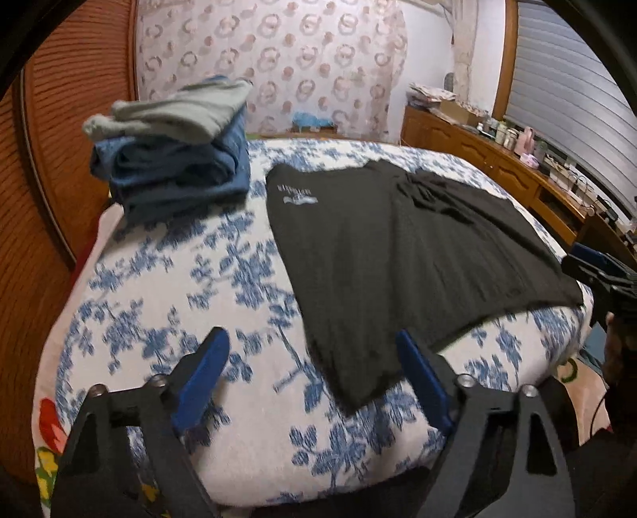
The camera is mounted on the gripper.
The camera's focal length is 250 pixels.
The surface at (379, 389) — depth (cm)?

Depth: 12cm.

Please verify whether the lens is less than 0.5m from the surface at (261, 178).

Yes

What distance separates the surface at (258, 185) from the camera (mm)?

It's roughly 279mm from the lens.

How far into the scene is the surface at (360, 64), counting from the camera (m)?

The surface at (360, 64) sits about 1.55m away.

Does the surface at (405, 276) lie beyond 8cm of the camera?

Yes

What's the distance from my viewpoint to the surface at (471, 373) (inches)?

Estimated at 5in.

